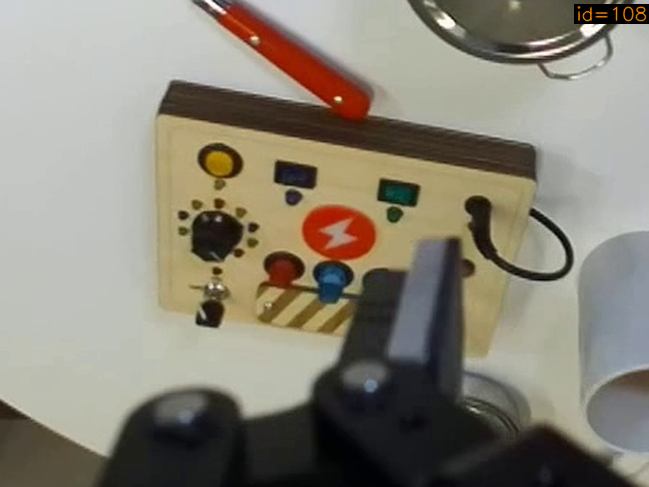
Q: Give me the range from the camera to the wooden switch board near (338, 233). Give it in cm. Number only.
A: 57.2
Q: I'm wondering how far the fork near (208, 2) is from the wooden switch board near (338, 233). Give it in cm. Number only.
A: 14.3
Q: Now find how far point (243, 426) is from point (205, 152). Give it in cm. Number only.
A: 44.1
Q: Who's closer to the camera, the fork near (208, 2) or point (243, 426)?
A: point (243, 426)
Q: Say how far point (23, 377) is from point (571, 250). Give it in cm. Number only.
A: 39.3
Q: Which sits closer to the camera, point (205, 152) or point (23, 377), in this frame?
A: point (205, 152)
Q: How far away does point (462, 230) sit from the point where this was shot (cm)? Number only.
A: 55.5
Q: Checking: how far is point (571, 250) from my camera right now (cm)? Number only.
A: 57.0
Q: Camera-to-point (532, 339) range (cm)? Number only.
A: 65.4
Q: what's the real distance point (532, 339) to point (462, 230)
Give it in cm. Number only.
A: 13.5
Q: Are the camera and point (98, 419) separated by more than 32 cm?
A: Yes.
